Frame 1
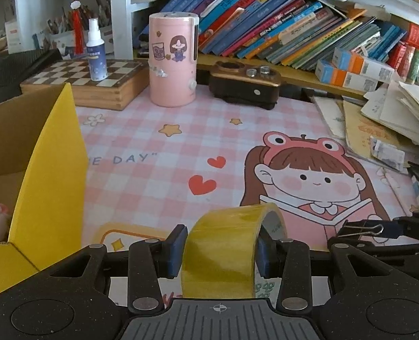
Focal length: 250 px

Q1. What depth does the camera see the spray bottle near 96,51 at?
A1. I'd estimate 381 mm.

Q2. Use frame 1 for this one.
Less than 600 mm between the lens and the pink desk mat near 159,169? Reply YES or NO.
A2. YES.

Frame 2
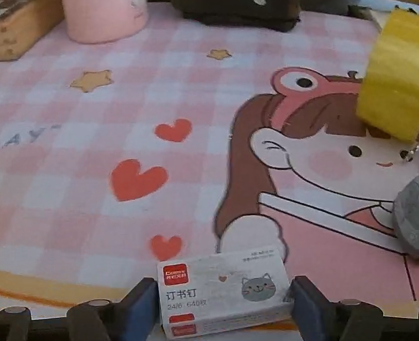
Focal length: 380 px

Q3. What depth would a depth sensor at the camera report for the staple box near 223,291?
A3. 143 mm, roughly.

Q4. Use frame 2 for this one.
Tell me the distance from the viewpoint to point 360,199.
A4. Its depth is about 208 mm.

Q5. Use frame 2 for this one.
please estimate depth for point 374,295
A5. That's 165 mm.

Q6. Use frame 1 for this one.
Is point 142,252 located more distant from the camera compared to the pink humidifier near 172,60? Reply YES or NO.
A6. NO.

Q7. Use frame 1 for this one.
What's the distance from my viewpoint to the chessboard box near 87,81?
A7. About 421 mm.

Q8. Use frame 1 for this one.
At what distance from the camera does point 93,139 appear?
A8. Roughly 366 mm.

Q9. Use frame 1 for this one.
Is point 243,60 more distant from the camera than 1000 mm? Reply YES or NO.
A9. NO.

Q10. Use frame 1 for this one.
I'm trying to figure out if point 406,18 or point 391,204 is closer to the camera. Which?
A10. It looks like point 391,204 is nearer.

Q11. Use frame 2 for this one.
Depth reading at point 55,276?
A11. Depth: 176 mm.

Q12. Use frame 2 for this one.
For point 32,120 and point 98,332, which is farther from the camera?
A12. Point 32,120 lies farther out.

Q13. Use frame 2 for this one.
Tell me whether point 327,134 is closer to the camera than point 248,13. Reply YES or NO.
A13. YES.

